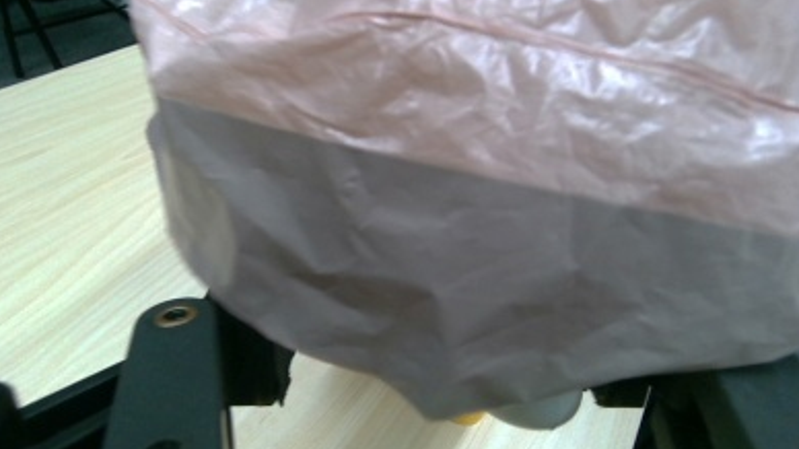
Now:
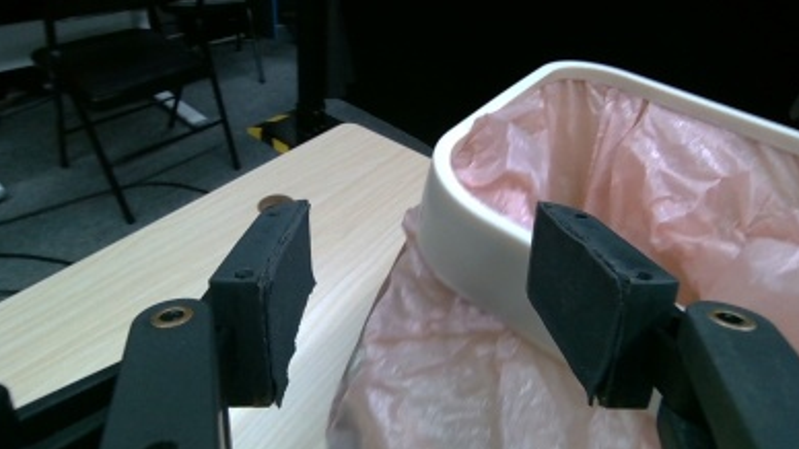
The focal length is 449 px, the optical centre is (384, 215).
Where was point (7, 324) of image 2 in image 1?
out of view
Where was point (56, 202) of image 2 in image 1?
hidden
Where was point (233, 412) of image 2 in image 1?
[137, 248]
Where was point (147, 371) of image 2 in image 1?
on the gripper
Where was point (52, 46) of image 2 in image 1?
out of view
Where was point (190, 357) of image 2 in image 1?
on the gripper
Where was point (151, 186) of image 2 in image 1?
hidden
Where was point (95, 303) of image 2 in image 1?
out of view
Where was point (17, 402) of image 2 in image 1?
out of view
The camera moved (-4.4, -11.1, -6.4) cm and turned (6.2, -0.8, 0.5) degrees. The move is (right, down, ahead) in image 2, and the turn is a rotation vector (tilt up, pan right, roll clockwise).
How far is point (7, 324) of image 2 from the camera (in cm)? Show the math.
Match in image 1: out of view, so can't triangulate
Depth: about 42.7 cm
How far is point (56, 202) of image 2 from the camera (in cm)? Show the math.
Match in image 1: hidden, so can't triangulate
Depth: about 145.7 cm
